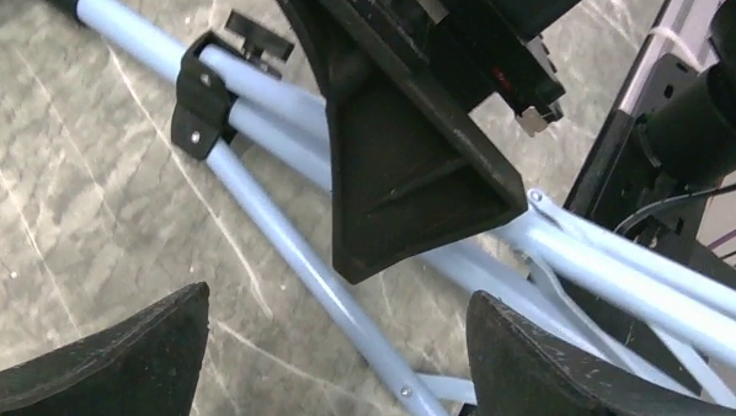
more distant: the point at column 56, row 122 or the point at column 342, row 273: the point at column 56, row 122
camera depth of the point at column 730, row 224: 0.37 metres
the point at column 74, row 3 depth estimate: 0.28 metres
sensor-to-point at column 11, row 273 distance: 0.23 metres
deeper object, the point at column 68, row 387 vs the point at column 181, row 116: the point at column 181, row 116
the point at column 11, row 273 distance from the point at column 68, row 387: 0.19 metres
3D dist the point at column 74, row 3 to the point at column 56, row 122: 0.07 metres
